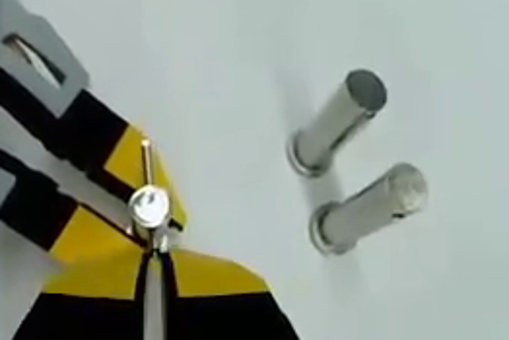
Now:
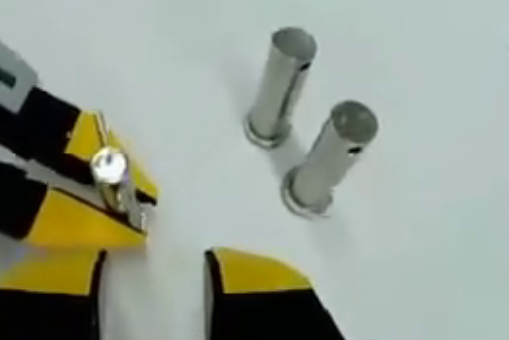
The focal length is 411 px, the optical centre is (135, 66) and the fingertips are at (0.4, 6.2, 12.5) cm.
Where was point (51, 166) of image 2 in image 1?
[84, 171]
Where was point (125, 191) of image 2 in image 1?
[161, 231]
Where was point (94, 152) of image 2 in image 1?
[136, 183]
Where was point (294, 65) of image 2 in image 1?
[361, 113]
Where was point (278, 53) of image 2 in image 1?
[348, 96]
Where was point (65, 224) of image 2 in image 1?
[90, 242]
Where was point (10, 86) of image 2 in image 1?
[57, 83]
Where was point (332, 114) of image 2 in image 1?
[387, 173]
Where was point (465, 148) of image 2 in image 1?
[487, 214]
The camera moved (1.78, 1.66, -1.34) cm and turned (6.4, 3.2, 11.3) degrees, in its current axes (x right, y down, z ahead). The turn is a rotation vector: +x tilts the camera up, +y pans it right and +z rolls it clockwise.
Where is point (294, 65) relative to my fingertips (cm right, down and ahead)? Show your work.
In image 1: (361, 113)
Lens distortion: too large to triangulate
Depth by eye ≈ 15.5 cm
Right of the camera ≈ 6.3 cm
Down from the camera ≈ -0.1 cm
Offset = (right, down, depth) − fingertips = (6.3, -0.1, 15.5) − (0.4, 6.2, 12.5) = (5.9, -6.3, 3.0) cm
Would the fingertips close on that exact spot? no
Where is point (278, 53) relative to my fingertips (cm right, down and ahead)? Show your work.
In image 1: (348, 96)
Lens distortion: too large to triangulate
Depth by eye ≈ 15.7 cm
Right of the camera ≈ 5.7 cm
Down from the camera ≈ -0.5 cm
Offset = (right, down, depth) − fingertips = (5.7, -0.5, 15.7) − (0.4, 6.2, 12.5) = (5.3, -6.7, 3.2) cm
Would the fingertips close on that exact spot? no
